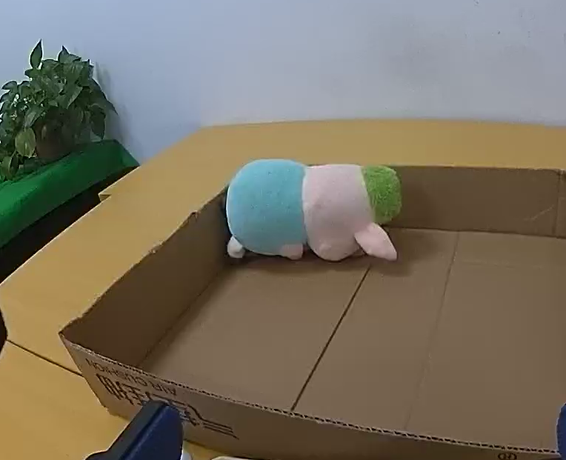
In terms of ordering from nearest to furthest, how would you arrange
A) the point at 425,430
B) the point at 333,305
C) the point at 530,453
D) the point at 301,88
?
the point at 530,453 → the point at 425,430 → the point at 333,305 → the point at 301,88

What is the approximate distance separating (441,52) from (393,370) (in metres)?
0.69

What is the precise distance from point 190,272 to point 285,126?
616mm

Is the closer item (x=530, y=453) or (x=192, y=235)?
(x=530, y=453)

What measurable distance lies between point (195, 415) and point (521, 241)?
374mm

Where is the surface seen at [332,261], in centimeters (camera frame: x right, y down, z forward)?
(5.3, 3.4, 48.5)

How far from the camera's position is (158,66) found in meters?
1.13

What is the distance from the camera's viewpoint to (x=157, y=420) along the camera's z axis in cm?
9.5

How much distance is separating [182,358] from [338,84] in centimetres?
71.4

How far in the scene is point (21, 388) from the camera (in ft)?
1.39

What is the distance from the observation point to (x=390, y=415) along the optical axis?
0.30 metres

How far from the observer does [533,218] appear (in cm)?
43.6

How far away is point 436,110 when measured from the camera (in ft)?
2.83

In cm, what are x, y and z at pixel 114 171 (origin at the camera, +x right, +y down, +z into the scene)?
(-52.1, -18.3, 132.1)

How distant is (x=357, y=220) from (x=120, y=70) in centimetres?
103.5

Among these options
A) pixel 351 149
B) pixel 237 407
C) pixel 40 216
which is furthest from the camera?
pixel 40 216

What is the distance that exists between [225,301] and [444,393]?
0.798ft

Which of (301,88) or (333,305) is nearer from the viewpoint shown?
(333,305)

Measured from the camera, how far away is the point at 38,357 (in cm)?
46.4

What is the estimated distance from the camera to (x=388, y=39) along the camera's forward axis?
2.744 ft

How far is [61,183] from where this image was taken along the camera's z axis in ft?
3.84

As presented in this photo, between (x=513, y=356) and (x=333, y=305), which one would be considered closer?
(x=513, y=356)

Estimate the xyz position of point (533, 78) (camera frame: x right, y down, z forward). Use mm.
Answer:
(461, -300, 734)
